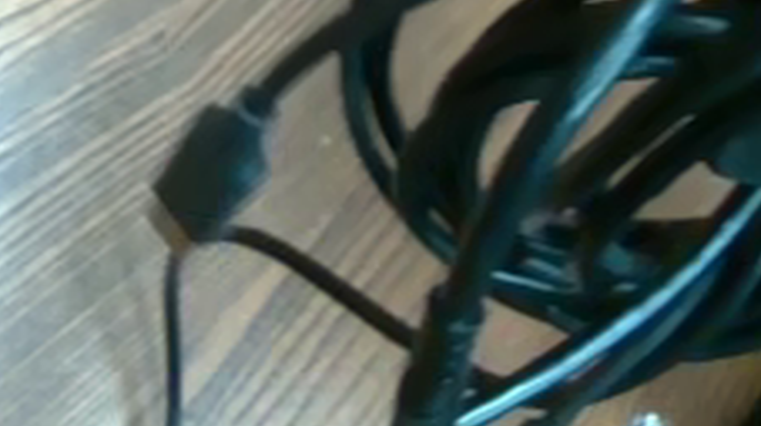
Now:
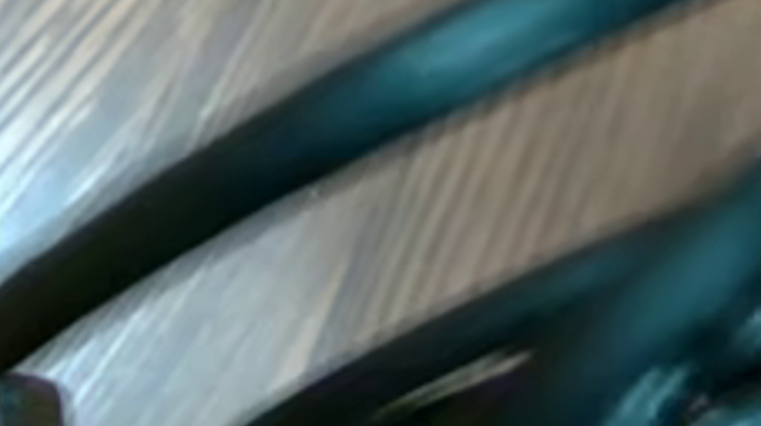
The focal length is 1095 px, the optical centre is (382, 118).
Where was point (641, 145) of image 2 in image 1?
hidden
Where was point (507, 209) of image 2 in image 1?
hidden
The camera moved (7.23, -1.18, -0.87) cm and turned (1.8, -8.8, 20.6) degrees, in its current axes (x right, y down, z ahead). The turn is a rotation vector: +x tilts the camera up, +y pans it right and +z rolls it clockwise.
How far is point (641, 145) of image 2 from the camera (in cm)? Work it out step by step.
In image 1: hidden, so can't triangulate
Depth ≈ 46.0 cm
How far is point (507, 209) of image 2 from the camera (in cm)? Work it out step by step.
In image 1: hidden, so can't triangulate
Depth ≈ 43.5 cm
